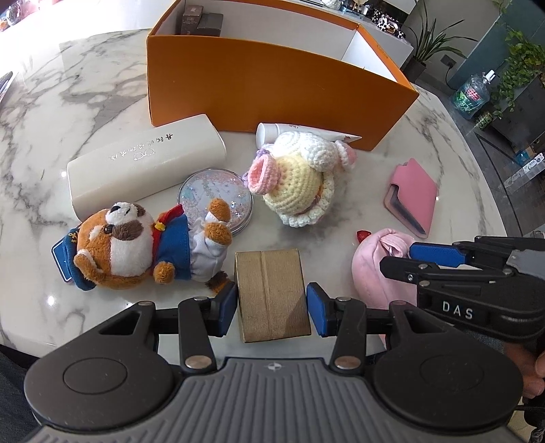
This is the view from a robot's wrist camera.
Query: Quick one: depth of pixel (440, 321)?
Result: 7.2 cm
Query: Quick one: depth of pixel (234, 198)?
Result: 23.4 cm
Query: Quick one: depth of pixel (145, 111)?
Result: 26.6 cm
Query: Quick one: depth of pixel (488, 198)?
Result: 42.3 cm
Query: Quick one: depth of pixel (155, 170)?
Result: 21.0 cm
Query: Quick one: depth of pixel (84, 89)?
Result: 25.9 cm
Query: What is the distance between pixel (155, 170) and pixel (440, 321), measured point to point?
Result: 23.2 cm
